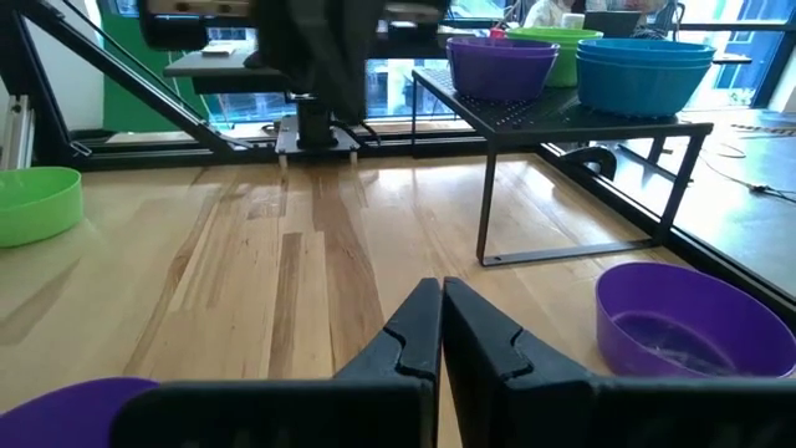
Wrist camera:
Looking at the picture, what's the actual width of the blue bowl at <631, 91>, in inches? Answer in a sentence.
To fit around the blue bowl at <631, 91>, the fingers should spread 1.7 inches.
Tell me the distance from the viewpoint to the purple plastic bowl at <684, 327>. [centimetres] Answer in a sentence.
The purple plastic bowl at <684, 327> is at a depth of 32.1 centimetres.
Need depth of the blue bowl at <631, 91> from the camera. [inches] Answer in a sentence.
The z-distance from the camera to the blue bowl at <631, 91> is 14.3 inches.
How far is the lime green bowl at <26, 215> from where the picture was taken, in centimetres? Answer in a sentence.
In this image, the depth of the lime green bowl at <26, 215> is roughly 40.1 centimetres.
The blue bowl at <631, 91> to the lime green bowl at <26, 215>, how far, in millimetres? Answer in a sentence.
The distance from the blue bowl at <631, 91> to the lime green bowl at <26, 215> is 595 millimetres.
